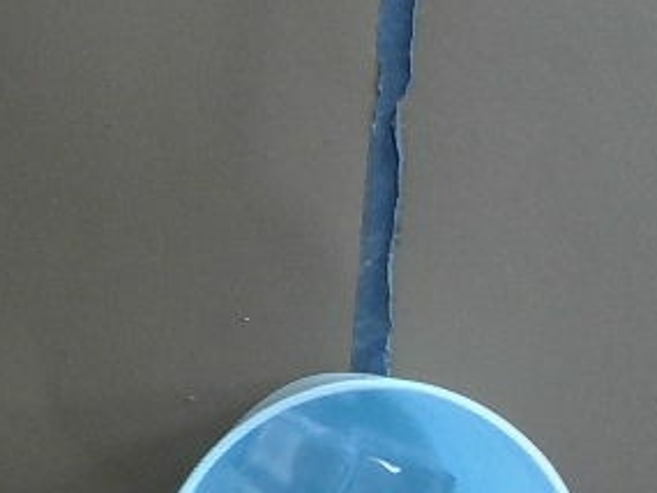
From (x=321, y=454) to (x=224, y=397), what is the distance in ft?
0.09

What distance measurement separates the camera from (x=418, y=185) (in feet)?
0.89

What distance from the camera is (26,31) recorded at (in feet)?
0.86

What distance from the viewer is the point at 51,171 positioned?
26.3 cm

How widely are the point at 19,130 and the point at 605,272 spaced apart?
151mm

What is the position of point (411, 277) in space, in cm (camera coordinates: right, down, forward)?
(2.1, 0.8, 27.0)

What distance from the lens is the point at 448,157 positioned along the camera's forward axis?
270mm

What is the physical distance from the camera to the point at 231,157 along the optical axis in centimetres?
26.6

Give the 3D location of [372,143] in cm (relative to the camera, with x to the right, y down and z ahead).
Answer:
(1.1, -2.6, 26.9)

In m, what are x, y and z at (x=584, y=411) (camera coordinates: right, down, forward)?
(0.064, 0.041, 0.274)

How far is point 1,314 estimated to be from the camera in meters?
0.26

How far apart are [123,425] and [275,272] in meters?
0.05

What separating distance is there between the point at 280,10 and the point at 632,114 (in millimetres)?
94

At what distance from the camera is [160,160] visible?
265 millimetres

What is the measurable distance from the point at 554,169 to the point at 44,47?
0.13 m

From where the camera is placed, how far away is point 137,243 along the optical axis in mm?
265

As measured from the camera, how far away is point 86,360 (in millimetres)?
264

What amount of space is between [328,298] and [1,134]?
3.55 inches
